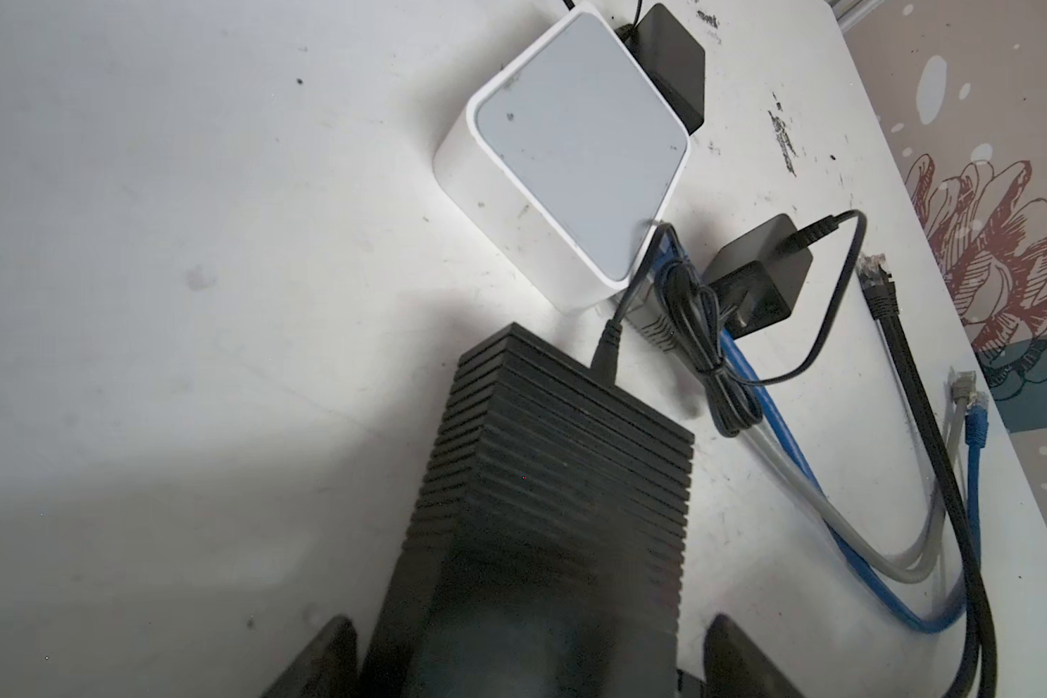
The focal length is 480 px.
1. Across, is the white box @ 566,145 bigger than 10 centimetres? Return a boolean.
false
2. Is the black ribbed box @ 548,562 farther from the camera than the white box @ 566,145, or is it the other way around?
white box
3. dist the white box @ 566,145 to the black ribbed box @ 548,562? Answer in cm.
11.5
